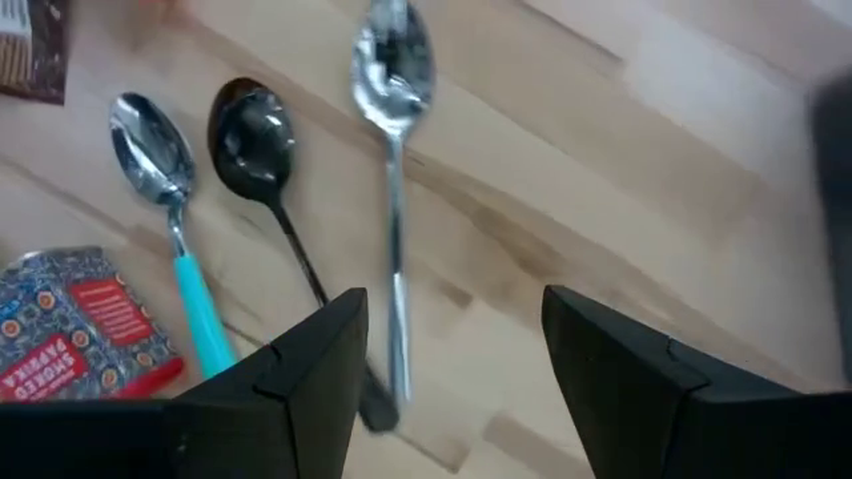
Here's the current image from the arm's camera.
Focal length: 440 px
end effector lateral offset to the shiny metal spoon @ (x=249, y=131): Left 9.8 cm.
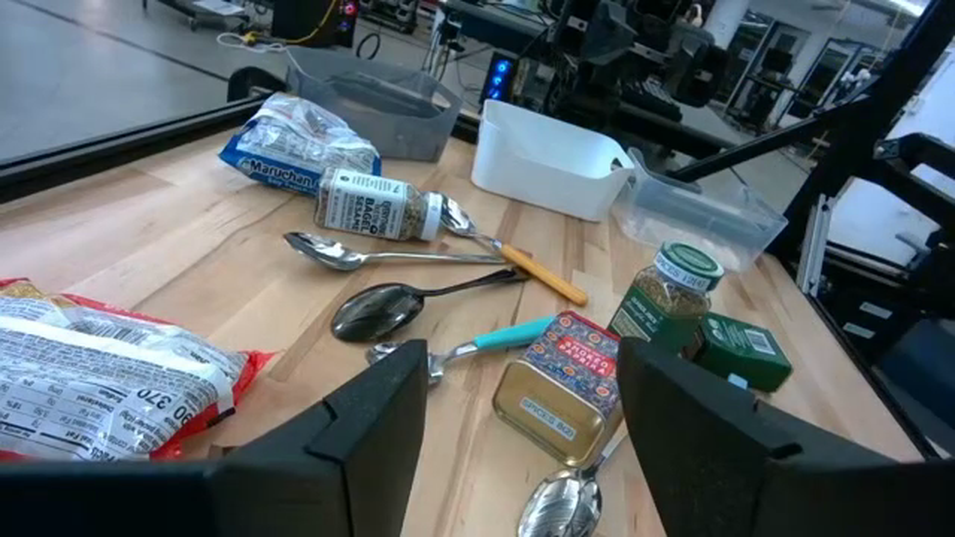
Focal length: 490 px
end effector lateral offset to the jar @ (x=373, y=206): Left 10.4 cm.
